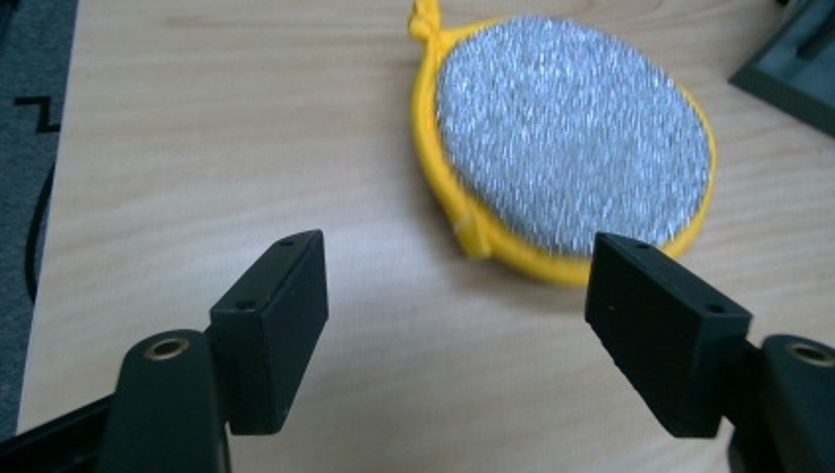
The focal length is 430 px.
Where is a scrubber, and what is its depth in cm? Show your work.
Position in the image: (572, 138)
Edge pixels: (411, 129), (713, 174)
Size in the image = √((713 - 411)² + (174 - 129)²) = 305 px
Actual size ≈ 10.9 cm
Distance from the camera = focal length · actual size / size in the image = 430 · 10.9 / 305 = 15.4 cm
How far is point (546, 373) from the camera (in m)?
0.14
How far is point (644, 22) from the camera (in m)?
0.23
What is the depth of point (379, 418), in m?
0.13
